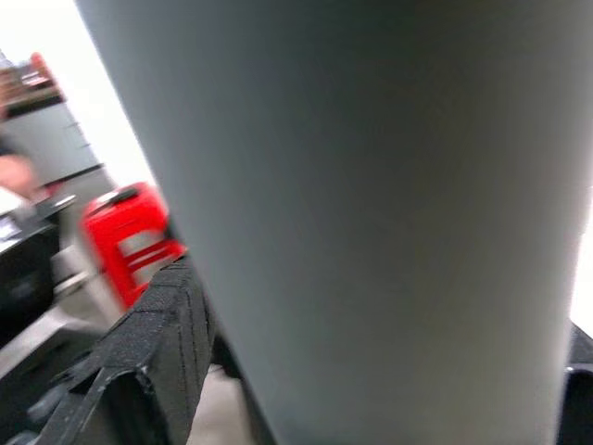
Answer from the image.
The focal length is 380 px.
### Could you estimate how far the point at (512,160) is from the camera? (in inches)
1.5 in

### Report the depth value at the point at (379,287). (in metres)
0.044 m

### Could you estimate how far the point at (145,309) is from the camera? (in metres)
0.071 m

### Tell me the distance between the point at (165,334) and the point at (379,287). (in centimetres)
4.1 cm

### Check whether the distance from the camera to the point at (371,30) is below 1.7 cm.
no

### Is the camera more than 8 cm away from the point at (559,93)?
no

